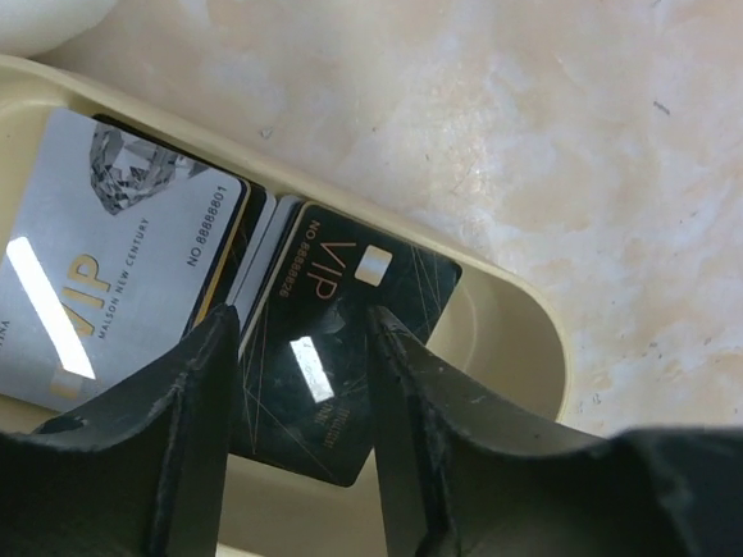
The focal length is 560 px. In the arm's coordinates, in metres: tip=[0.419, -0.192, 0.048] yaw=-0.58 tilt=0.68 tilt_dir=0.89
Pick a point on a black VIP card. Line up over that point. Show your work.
Black VIP card: pixel (350, 269)
Where the gripper would land: (296, 302)
Offset right in the image ≈ 0.016 m
Offset up in the image ≈ 0.010 m
Image right, in the arm's axes = (cos(yaw), sin(yaw)) = (cos(-0.58), sin(-0.58)) = (0.836, -0.548)
Image up, in the arm's axes = (-sin(yaw), cos(yaw)) = (0.548, 0.836)
Move = offset right × image right + offset up × image up = 0.016 × (0.836, -0.548) + 0.010 × (0.548, 0.836) = (0.019, 0.000) m
New position = tip + move = (0.419, -0.192) + (0.019, 0.000) = (0.438, -0.192) m
Length of the move = √(0.019² + 0.000²) = 0.019 m
Lined up to begin with (within 0.02 m)? 0.019 < 0.02, so yes
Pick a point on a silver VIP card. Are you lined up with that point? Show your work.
Silver VIP card: pixel (131, 211)
Where the gripper would land: (296, 302)
Offset right in the image ≈ -0.046 m
Offset up in the image ≈ 0.028 m
Image right, in the arm's axes = (cos(yaw), sin(yaw)) = (cos(-0.58), sin(-0.58)) = (0.836, -0.548)
Image up, in the arm's axes = (-sin(yaw), cos(yaw)) = (0.548, 0.836)
Move = offset right × image right + offset up × image up = -0.046 × (0.836, -0.548) + 0.028 × (0.548, 0.836) = (-0.023, 0.049) m
New position = tip + move = (0.419, -0.192) + (-0.023, 0.049) = (0.396, -0.143) m
Length of the move = √((-0.023)² + 0.049²) = 0.054 m
Lined up (within 0.02 m)? 0.054 ≥ 0.02, so no
